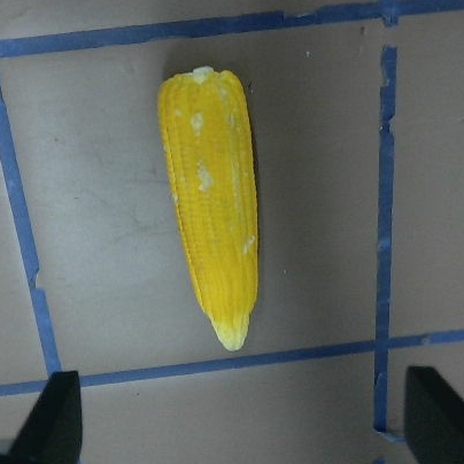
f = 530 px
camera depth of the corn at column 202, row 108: 27.9 centimetres.
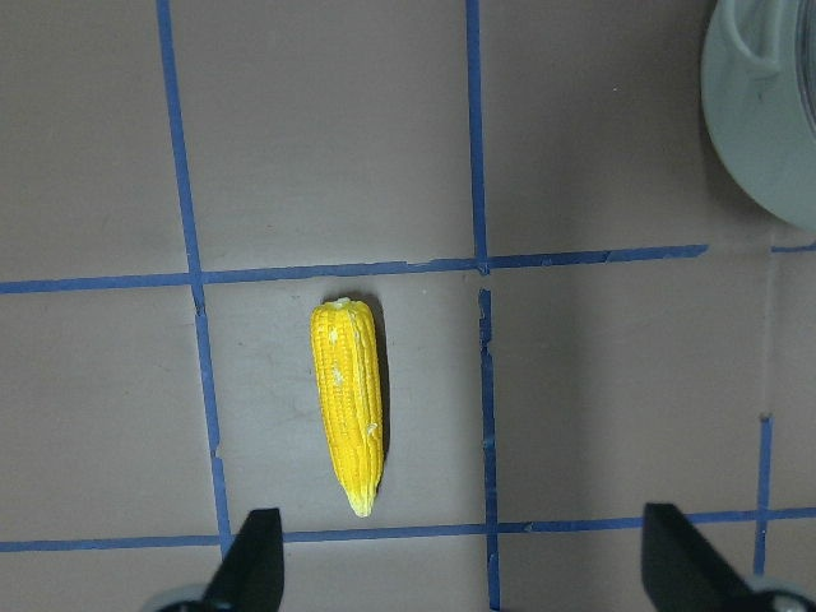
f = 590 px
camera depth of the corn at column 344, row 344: 45.4 centimetres.
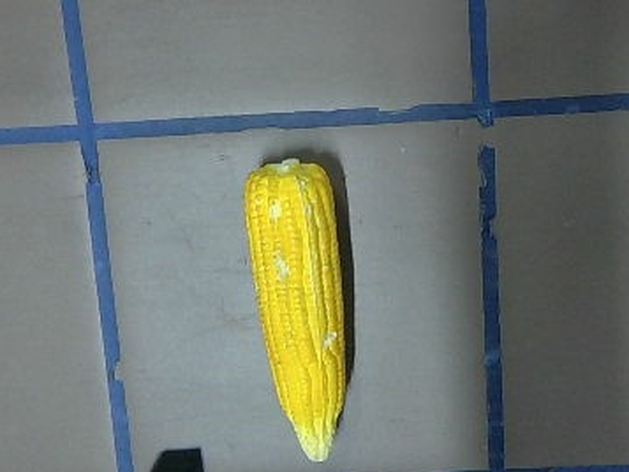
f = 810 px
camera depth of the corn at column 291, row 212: 45.0 centimetres.
